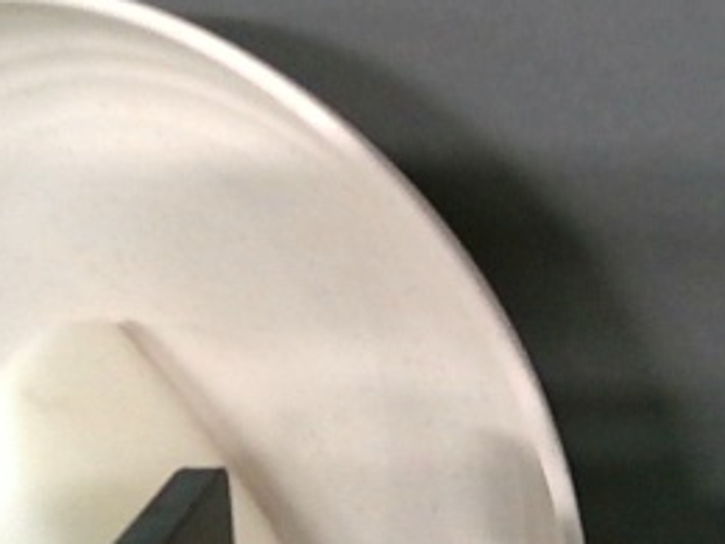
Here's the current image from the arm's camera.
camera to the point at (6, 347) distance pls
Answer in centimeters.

Somewhere near 24.6 centimeters.

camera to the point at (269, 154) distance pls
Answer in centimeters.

Somewhere near 19.8 centimeters.

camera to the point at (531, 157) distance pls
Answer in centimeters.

Somewhere near 18.4 centimeters.

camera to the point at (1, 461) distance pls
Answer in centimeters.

Somewhere near 22.1 centimeters.

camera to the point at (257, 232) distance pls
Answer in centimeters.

Somewhere near 20.7 centimeters.

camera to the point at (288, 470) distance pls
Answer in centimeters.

Somewhere near 22.3 centimeters.

